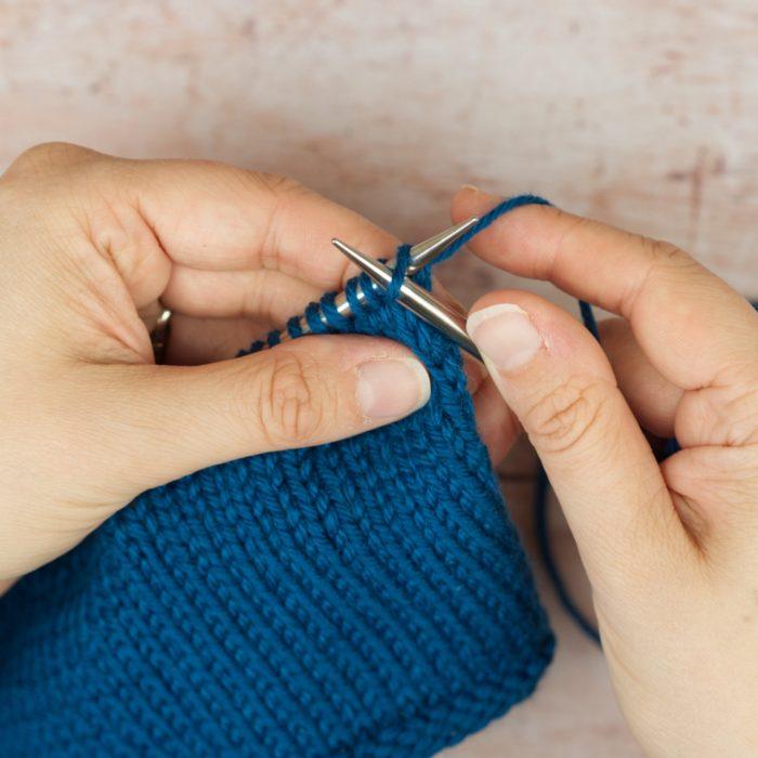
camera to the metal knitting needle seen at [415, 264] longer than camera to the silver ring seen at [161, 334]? no
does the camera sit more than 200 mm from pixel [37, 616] yes
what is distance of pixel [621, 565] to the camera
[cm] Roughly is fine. About 23 cm from the camera.
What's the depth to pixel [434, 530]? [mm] It's roughly 251 mm from the lens.
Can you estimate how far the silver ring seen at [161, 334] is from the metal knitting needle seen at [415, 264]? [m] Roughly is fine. Just about 0.07 m.
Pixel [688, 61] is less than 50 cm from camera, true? yes
